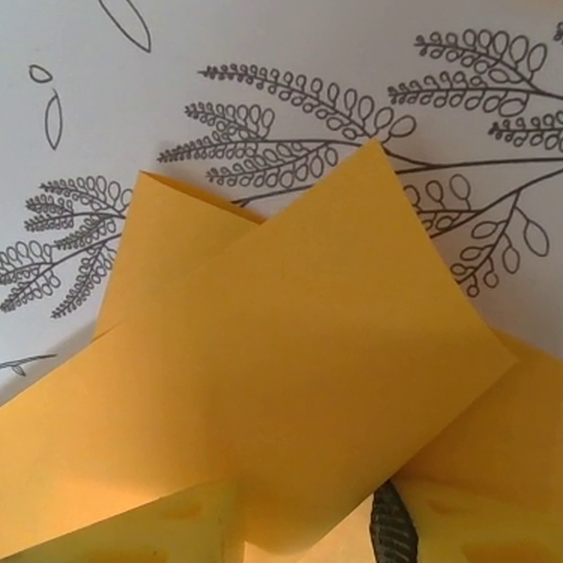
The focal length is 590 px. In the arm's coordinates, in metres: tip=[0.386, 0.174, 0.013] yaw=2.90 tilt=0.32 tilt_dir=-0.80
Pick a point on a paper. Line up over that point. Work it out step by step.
Paper: pixel (276, 356)
Going straight down, the gripper lands at: (318, 503)
Error right in the image ≈ -0.005 m
Error up in the image ≈ 0.027 m
Image right, in the arm's axes = (cos(yaw), sin(yaw)) = (cos(2.90), sin(2.90)) = (-0.971, 0.239)
Image up, in the arm's axes = (-sin(yaw), cos(yaw)) = (-0.239, -0.971)
Move = error right * image right + error up * image up = -0.005 * (-0.971, 0.239) + 0.027 * (-0.239, -0.971) = (-0.002, -0.027) m
New position = tip + move = (0.386, 0.174) + (-0.002, -0.027) = (0.384, 0.147) m
Length of the move = sqrt((-0.002)^2 + (-0.027)^2) = 0.027 m
Lined up before moving (within 0.02 m)? 0.027 >= 0.02, so no
